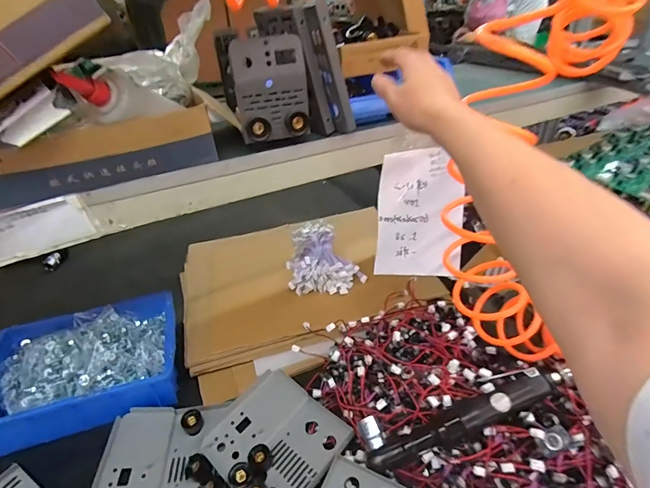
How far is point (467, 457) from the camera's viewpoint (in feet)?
1.474

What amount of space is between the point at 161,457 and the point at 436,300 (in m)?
0.526

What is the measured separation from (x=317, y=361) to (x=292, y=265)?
21.2 centimetres

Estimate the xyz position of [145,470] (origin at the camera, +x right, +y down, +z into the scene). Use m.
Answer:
(-0.247, 0.313, 0.503)

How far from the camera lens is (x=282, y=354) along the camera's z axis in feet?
2.119

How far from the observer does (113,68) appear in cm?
46.2

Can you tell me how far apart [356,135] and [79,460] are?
2.068 feet

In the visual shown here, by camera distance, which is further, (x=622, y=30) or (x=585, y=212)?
(x=622, y=30)

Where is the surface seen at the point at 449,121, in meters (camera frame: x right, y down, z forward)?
(0.104, -0.101, 0.303)

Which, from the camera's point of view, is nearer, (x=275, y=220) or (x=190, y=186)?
(x=190, y=186)

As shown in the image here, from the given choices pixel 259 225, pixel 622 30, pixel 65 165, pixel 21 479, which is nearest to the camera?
pixel 65 165

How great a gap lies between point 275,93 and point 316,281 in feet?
1.222

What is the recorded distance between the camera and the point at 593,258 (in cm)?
20.3

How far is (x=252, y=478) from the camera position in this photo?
1.564 ft

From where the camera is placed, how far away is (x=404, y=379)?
51.9 cm

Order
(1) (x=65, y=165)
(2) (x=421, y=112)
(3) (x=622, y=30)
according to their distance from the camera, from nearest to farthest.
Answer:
1. (2) (x=421, y=112)
2. (1) (x=65, y=165)
3. (3) (x=622, y=30)

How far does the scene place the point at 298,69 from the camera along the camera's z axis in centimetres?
44.4

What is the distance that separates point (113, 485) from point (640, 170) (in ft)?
3.074

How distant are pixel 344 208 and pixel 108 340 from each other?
0.757m

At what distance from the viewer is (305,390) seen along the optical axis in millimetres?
576

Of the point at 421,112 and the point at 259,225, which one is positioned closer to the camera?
the point at 421,112

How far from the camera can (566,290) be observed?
0.215 metres

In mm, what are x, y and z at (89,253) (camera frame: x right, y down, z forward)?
(-594, 25, 920)
